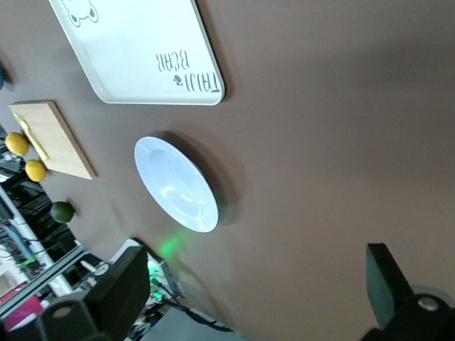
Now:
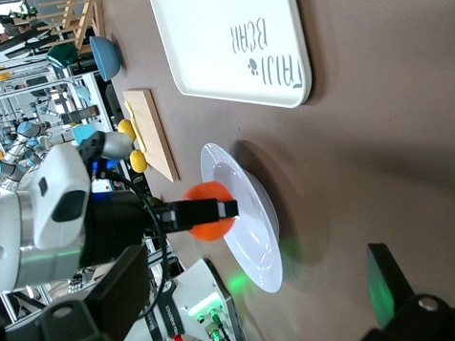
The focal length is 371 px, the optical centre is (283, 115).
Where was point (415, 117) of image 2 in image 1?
[286, 103]
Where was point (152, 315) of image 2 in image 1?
hidden
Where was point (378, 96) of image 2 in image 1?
[265, 94]
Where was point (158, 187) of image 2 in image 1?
[63, 191]
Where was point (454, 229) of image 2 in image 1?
[312, 154]
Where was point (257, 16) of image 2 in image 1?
[179, 49]
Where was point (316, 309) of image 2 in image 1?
[242, 233]
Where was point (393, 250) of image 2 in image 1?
[285, 175]
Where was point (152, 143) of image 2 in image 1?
[59, 149]
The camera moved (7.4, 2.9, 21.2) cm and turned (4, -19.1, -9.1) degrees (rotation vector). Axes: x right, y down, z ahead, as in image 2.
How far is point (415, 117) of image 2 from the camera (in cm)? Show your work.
Same point in image 1: (286, 103)
Lens distortion: small
Corrected for the turn = (286, 103) rotated by (-4, 19.1, 9.1) degrees = (414, 140)
Parallax in y = 140 - 117 = 23 px
Pixels from centre = 140 - 115 = 25 px
Depth = (focal length · move down - pixels from centre · move ahead) / parallax = (371 · 2.9 - 25 · 21.2) / 23 = (1075.9 - 530) / 23 = 545.9 / 23 = 23.7 cm
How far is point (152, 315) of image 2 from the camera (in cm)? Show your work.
Same point in image 1: hidden, so can't triangulate
Estimated depth ≈ 84.4 cm
